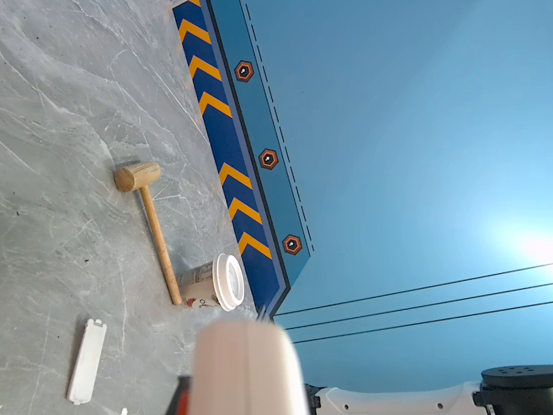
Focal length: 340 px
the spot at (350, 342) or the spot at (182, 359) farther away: The spot at (350, 342).
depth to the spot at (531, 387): 0.38 m.
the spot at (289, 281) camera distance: 0.83 m.
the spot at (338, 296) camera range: 0.82 m.
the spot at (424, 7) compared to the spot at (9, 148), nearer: The spot at (9, 148).
